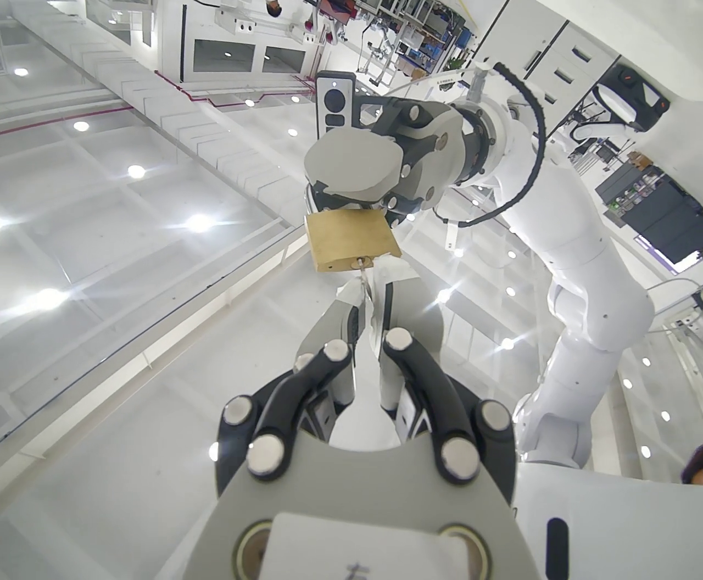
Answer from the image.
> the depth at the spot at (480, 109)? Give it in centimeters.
22.8
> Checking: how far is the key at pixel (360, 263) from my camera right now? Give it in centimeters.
14.2
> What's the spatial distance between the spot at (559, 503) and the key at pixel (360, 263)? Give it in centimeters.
38.0
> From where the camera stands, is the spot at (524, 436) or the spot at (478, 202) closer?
spot at (524, 436)
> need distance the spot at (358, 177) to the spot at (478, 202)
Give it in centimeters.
651.6
